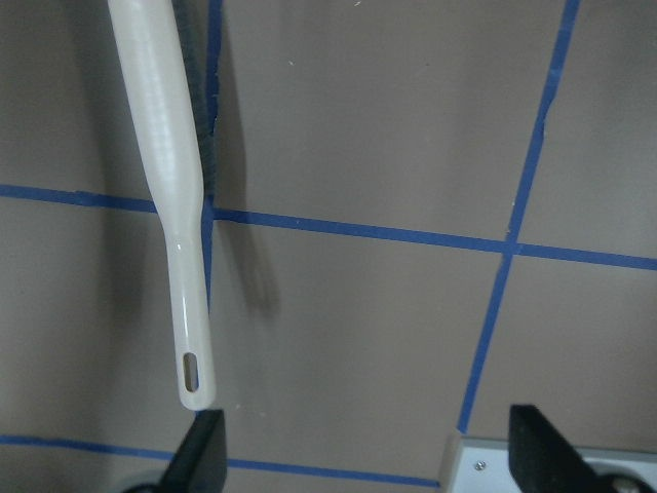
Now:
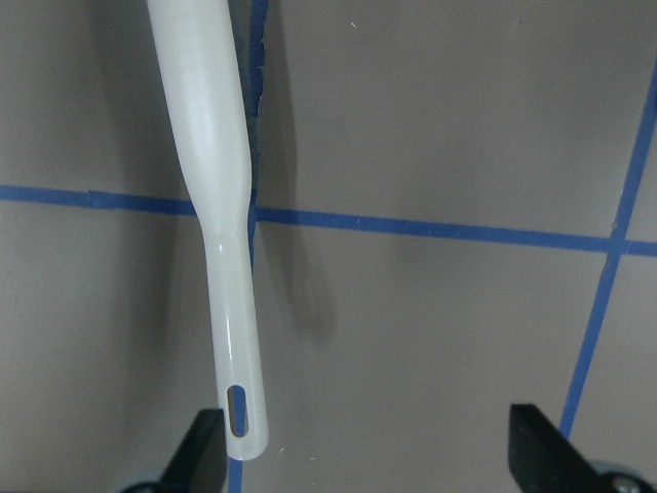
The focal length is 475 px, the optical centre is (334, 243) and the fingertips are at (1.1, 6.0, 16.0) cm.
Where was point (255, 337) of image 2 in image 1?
[205, 316]
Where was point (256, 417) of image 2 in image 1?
[205, 377]
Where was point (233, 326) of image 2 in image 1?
[188, 307]
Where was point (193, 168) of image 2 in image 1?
[156, 182]
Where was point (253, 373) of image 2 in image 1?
[203, 343]
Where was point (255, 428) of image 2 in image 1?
[204, 386]
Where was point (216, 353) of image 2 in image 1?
[174, 328]
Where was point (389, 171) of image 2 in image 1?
[323, 181]
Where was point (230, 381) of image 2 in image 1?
[185, 349]
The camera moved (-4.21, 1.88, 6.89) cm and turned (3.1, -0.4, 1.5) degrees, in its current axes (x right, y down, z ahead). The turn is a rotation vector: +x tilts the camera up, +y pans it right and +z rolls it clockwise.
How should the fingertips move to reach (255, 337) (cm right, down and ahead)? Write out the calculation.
In image 1: (205, 316)
Lens distortion: small
With the camera's turn undone = (205, 316) rotated by (-3.1, 0.4, -1.5) degrees = (210, 346)
Parallax in x = 210 - 255 = -45 px
Pixels from centre = 210 - 334 = -124 px
Depth = (focal length · move right - pixels from centre · move ahead) / parallax = (475 · (-4.21) - (-124) · 6.89) / (-45) = (-1999.75 - (-854.36)) / (-45) = -1145.39 / (-45) = 25.5 cm
Right of the camera = (x - centre x) · depth / focal length = (255 - 334) · 25.5 / 475 = -4.2 cm
Down from the camera = (y - centre y) · depth / focal length = (337 - 243) · 25.5 / 475 = 5.0 cm
Offset = (right, down, depth) - fingertips = (-4.2, 5.0, 25.5) - (1.1, 6.0, 16.0) = (-5.3, -1.0, 9.5) cm
If I closed now, would that point be between the fingertips? no
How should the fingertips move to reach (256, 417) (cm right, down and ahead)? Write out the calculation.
In image 1: (205, 377)
Lens distortion: small
With the camera's turn undone = (205, 377) rotated by (-3.1, 0.4, -1.5) degrees = (210, 408)
Parallax in x = 210 - 256 = -46 px
Pixels from centre = 210 - 334 = -124 px
Depth = (focal length · move right - pixels from centre · move ahead) / parallax = (475 · (-4.21) - (-124) · 6.89) / (-46) = (-1999.75 - (-854.36)) / (-46) = -1145.39 / (-46) = 24.9 cm
Right of the camera = (x - centre x) · depth / focal length = (256 - 334) · 24.9 / 475 = -4.1 cm
Down from the camera = (y - centre y) · depth / focal length = (417 - 243) · 24.9 / 475 = 9.1 cm
Offset = (right, down, depth) - fingertips = (-4.1, 9.1, 24.9) - (1.1, 6.0, 16.0) = (-5.2, 3.1, 8.9) cm
If I closed now, would that point be between the fingertips? no
